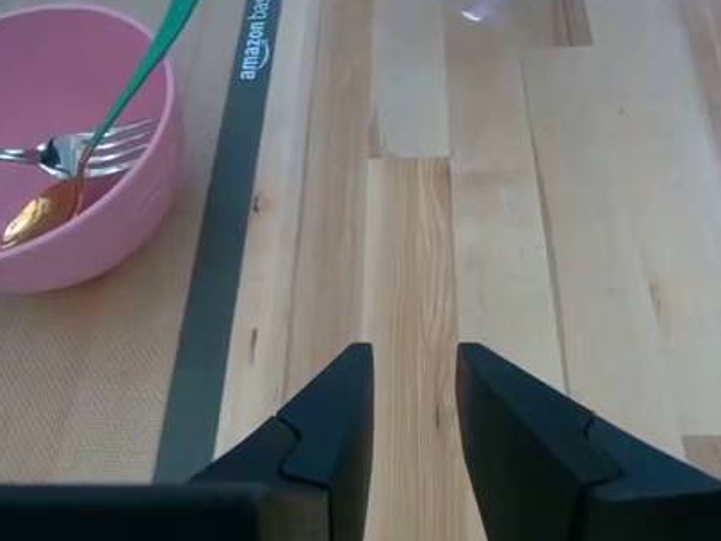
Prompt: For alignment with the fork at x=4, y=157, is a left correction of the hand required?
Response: Yes

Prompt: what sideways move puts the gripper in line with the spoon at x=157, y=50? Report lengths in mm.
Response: That's 105 mm left.

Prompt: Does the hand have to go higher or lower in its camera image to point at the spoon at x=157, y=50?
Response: Up, toward the spoon at x=157, y=50.

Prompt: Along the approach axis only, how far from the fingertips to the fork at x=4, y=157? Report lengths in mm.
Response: Around 194 mm forward.

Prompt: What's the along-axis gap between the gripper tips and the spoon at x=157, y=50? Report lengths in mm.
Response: 183 mm or so.

